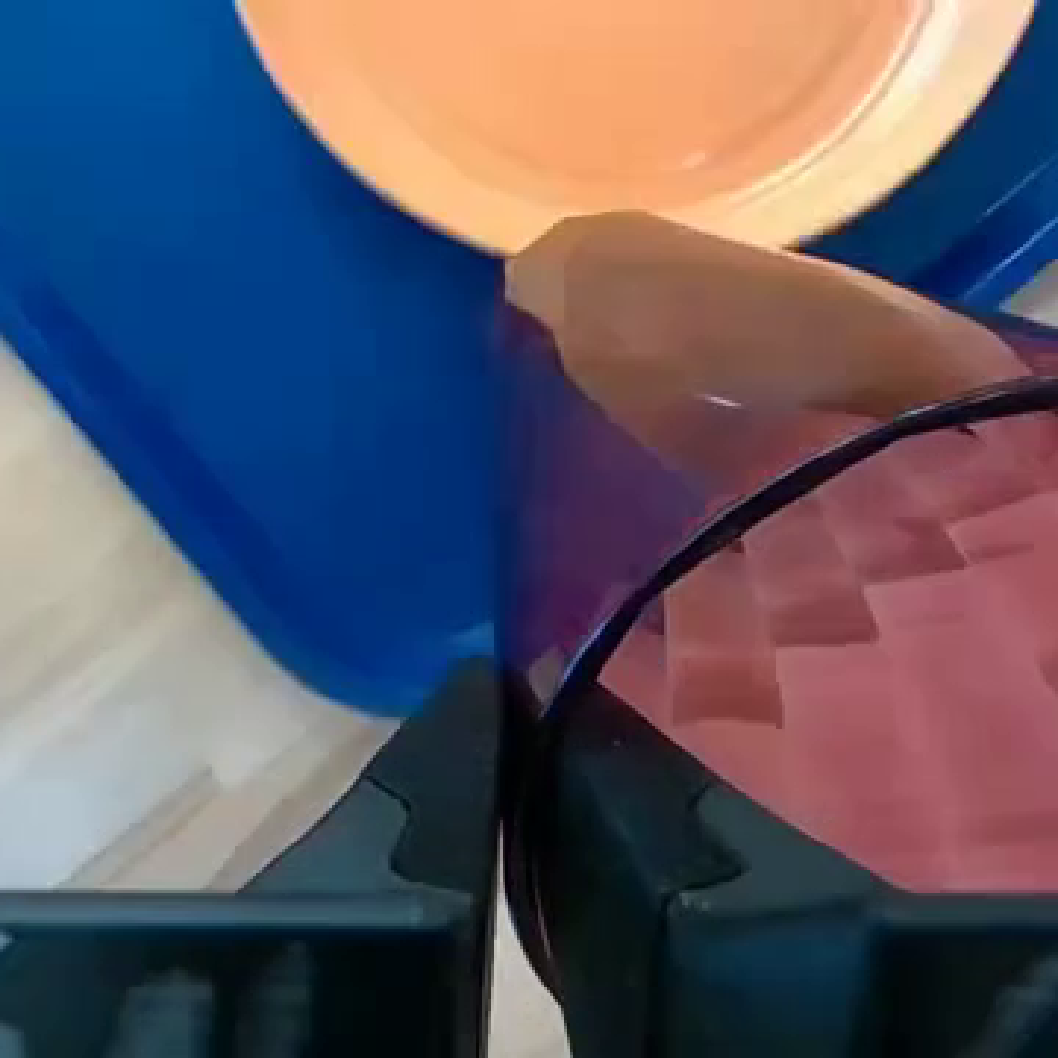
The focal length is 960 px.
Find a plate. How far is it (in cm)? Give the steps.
Position in the image: (733, 116)
Opposite edges: (310, 126), (959, 126)
Span in pixels = 959 - 310 = 649 px
True span ≈ 19.3 cm
Depth = focal length · true span / span in pixels = 960 · 19.3 / 649 = 28.5 cm
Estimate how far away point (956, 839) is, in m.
0.120
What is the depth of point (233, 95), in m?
0.318
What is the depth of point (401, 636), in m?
0.319
